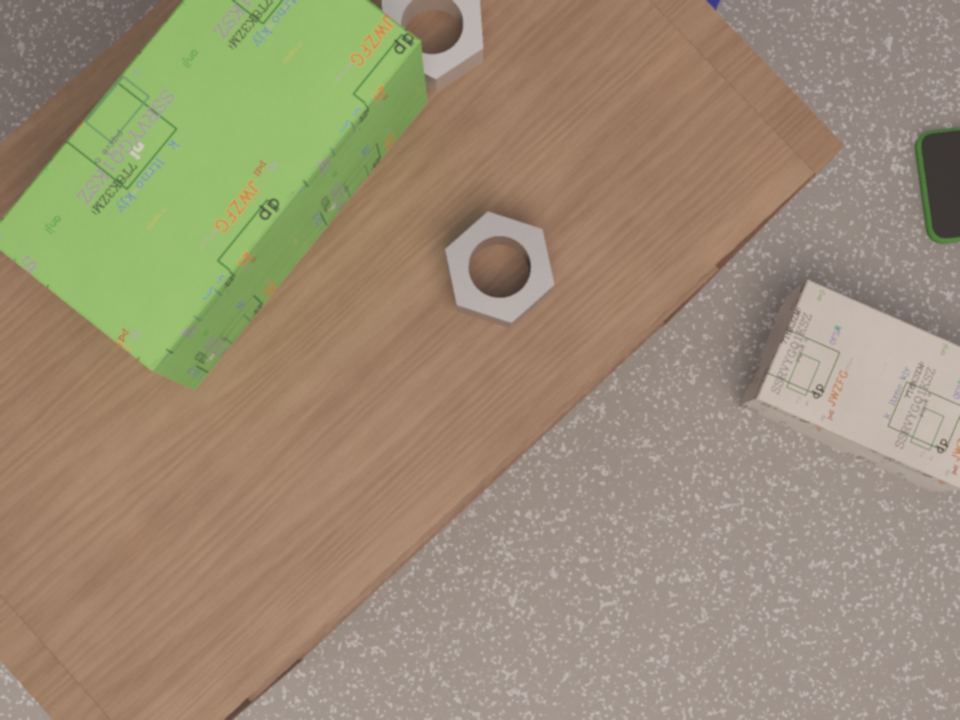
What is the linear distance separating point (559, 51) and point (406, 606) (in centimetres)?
48.8

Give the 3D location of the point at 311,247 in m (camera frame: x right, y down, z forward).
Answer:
(-0.056, -0.038, 0.538)

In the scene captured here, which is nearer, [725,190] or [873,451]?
[725,190]

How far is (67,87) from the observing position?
54.2 centimetres

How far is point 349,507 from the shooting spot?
529 mm

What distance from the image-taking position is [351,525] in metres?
0.529

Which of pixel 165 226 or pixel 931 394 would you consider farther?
pixel 931 394

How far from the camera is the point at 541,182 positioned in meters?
0.540

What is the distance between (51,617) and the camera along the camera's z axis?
1.723 feet

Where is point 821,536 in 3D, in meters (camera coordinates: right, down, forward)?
(0.204, 0.105, 0.962)

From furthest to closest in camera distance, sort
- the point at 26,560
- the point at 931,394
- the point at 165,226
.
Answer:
1. the point at 931,394
2. the point at 26,560
3. the point at 165,226

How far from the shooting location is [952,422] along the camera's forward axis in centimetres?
90.5

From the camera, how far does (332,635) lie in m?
0.956

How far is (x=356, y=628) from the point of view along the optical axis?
956mm

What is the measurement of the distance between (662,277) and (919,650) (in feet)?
1.659

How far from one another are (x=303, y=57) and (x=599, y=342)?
0.139 m

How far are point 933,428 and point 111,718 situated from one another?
1.774 feet
